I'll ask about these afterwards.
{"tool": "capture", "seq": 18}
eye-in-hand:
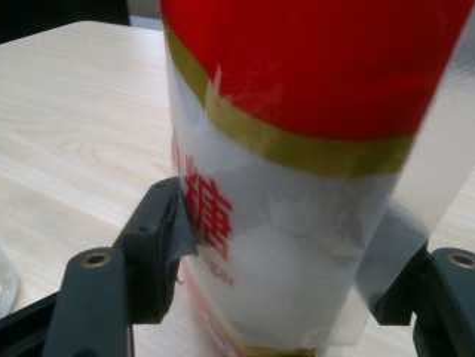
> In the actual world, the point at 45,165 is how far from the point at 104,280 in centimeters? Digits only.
26.0
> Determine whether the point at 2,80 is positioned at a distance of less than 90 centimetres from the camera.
Yes.
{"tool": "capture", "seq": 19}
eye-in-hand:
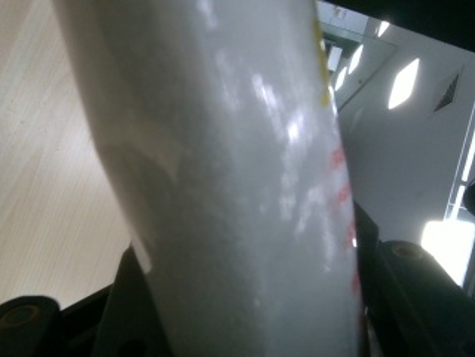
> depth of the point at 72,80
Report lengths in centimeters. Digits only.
28.6
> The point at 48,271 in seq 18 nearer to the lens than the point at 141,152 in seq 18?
Yes.
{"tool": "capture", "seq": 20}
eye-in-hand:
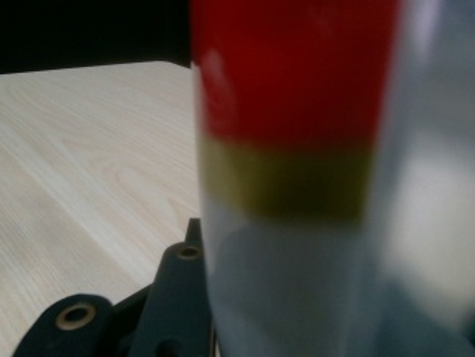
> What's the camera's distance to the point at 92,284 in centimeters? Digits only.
18.4
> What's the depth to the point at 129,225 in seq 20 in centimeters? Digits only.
23.3
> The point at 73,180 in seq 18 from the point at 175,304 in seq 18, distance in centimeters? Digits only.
14.6
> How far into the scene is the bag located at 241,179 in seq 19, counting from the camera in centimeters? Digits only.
5.7
